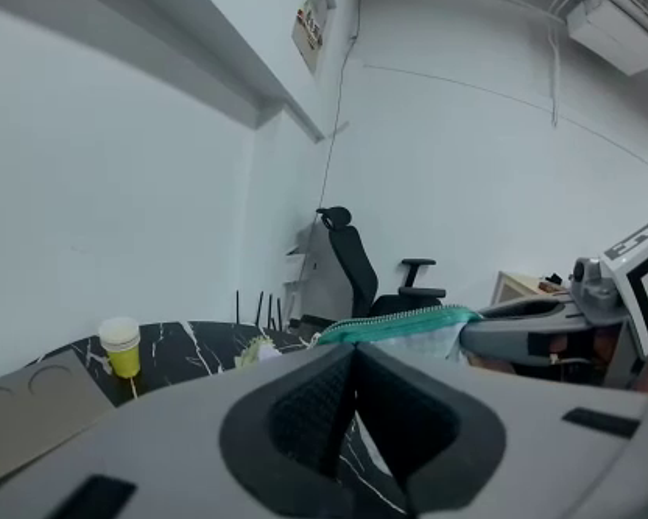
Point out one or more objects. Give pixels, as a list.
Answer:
- pouch (394, 326)

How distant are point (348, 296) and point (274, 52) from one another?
1.62 meters

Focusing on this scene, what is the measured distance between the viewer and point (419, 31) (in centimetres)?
121.8

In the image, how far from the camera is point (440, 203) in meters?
1.54

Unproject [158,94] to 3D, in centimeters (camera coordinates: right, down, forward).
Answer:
(-43.5, -40.0, 44.9)

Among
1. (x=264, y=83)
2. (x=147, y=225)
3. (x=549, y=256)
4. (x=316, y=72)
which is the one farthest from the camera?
(x=549, y=256)

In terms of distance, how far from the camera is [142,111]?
0.43 metres

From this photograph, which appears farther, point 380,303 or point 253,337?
point 380,303

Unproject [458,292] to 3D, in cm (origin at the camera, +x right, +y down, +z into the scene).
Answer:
(105.1, 28.1, 168.2)

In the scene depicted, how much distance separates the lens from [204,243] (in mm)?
830

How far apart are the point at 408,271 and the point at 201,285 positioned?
138.6cm

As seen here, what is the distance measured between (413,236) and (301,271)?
846mm

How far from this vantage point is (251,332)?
24.11 inches

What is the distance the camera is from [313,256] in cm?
179.2

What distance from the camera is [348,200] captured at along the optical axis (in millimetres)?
1657

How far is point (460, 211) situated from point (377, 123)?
0.89 m

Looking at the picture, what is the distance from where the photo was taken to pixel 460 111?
52.69 inches

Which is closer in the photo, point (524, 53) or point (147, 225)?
point (147, 225)
